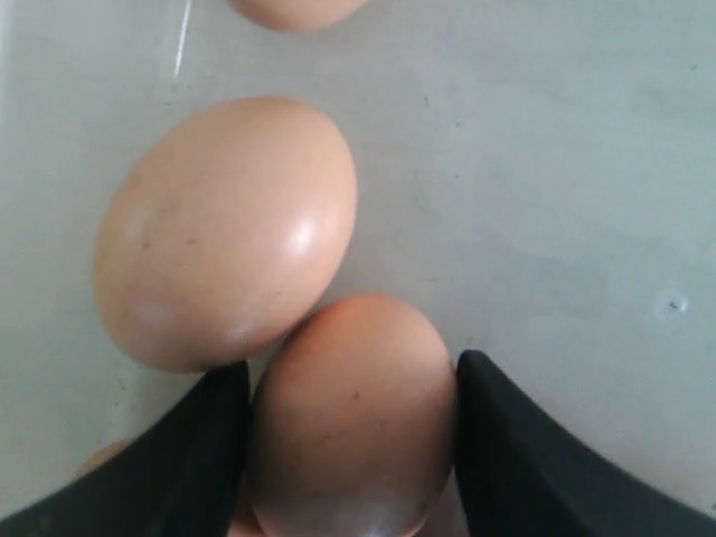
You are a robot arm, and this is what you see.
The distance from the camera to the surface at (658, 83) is 5 inches.
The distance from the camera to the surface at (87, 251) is 5 inches.
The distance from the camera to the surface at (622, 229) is 5 inches.
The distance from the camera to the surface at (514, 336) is 5 inches.
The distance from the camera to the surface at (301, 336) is 4 inches.
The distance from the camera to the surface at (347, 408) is 4 inches.
